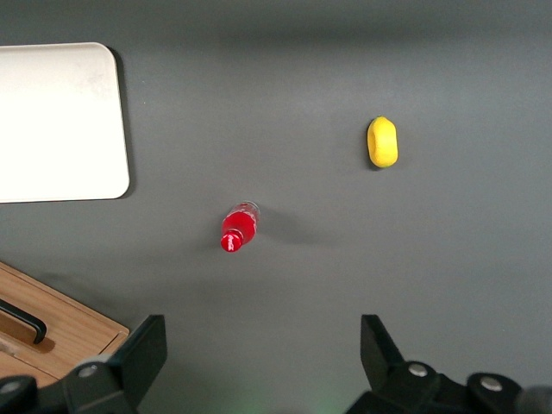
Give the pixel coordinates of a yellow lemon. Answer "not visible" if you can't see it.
(382,141)

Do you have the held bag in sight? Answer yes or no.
No

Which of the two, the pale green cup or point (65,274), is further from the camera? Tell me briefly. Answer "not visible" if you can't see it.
not visible

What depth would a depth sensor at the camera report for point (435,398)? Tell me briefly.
I'd say 8.8 centimetres.

